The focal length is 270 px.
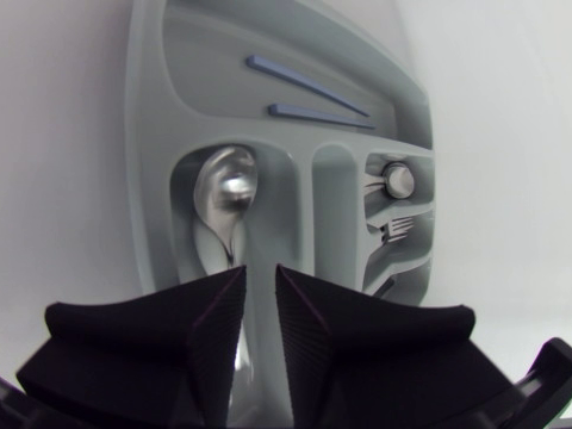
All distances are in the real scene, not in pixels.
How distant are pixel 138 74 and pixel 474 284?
2.300 ft

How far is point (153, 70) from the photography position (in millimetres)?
69

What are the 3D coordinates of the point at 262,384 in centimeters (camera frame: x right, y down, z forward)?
(-1.3, 11.3, 15.4)

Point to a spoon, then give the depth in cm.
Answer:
(225, 197), 11.4 cm

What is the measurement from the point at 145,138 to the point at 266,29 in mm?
113

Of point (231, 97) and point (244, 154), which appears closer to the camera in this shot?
point (244, 154)

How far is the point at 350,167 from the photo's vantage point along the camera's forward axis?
15.1cm

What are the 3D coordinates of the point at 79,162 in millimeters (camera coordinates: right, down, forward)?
(-78, -19, 80)

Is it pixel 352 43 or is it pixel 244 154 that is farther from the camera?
pixel 352 43

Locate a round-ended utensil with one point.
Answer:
(400,179)

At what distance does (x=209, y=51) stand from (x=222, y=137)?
66 millimetres

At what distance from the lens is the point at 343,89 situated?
226mm

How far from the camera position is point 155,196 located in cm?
7.6

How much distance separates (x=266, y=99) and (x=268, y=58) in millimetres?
29

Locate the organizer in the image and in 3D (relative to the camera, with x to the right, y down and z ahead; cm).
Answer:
(145, 143), at (-4.2, -2.1, 7.2)

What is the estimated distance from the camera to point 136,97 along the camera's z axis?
6.7 centimetres

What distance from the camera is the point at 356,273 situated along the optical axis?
16.2cm

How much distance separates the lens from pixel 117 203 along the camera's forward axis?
0.10 m

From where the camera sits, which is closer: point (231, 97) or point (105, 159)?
point (105, 159)

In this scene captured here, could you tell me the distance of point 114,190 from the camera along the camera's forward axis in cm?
9.3
